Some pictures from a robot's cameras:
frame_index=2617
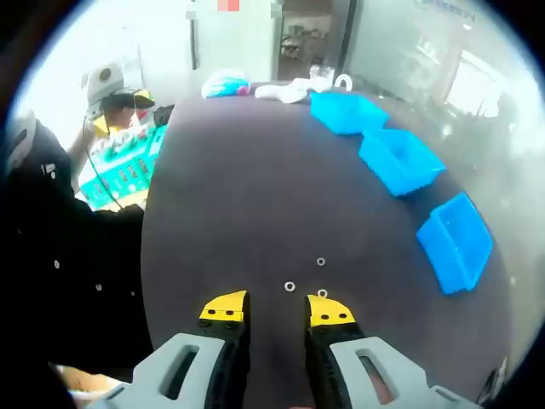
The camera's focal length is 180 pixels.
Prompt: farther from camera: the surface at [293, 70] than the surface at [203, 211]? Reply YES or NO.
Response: YES

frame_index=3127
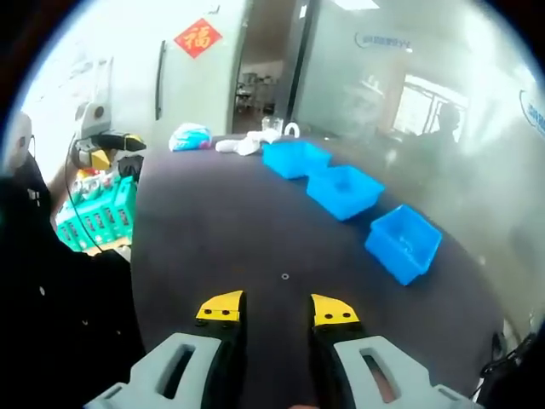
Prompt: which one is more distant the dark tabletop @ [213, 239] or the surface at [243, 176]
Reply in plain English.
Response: The more distant is the surface at [243, 176].

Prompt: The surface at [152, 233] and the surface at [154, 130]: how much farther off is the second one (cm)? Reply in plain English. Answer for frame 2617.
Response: 91.4 centimetres.

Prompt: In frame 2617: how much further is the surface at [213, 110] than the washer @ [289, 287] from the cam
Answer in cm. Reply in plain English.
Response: It's 20.6 centimetres deeper.

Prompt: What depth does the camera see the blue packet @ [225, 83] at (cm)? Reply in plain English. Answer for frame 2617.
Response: I'd estimate 40.3 centimetres.

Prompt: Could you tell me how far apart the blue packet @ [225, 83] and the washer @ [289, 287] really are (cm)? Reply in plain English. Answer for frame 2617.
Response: Around 52.6 centimetres, point to point.

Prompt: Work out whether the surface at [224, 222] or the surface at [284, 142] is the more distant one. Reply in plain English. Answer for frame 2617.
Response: The more distant is the surface at [284, 142].

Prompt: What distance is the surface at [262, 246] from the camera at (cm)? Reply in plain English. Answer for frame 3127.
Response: Its depth is about 26.0 centimetres.

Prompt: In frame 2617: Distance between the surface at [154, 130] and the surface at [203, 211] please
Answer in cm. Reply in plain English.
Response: Around 144.6 centimetres.

